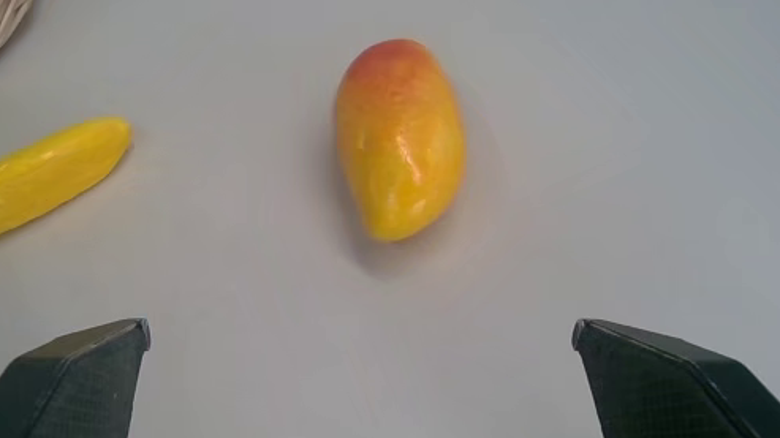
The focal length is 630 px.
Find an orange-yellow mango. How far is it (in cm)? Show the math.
Position in the image: (402, 146)
Edges: (340, 154), (461, 122)
Size in the image = √((461 − 340)² + (154 − 122)²) = 125 px
Real size ≈ 5.4 cm
Distance = focal length × real size / size in the image = 630 × 5.4 / 125 = 27.2 cm
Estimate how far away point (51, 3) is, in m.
0.40
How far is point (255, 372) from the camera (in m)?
0.25
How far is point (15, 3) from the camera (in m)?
0.37
